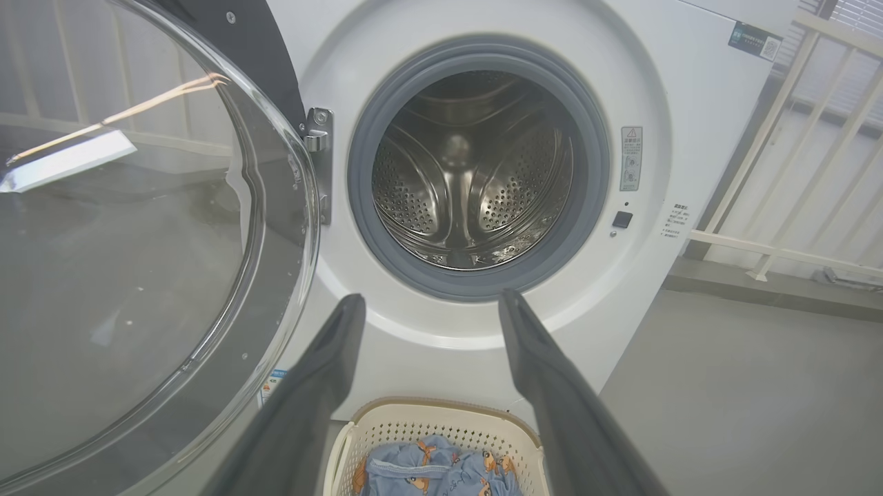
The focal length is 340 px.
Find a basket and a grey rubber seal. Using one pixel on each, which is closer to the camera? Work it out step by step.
Basket: pixel (394, 421), depth ≈ 51.2 cm
Grey rubber seal: pixel (483, 52), depth ≈ 34.7 cm
Compare the depths: 34.7 < 51.2
Closer to the camera: grey rubber seal
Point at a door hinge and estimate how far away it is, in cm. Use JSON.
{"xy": [320, 118], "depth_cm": 36.4}
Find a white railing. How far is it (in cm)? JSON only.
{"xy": [780, 246], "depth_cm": 123.0}
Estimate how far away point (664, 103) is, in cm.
36.5
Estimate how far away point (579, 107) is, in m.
0.373
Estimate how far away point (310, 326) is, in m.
0.468
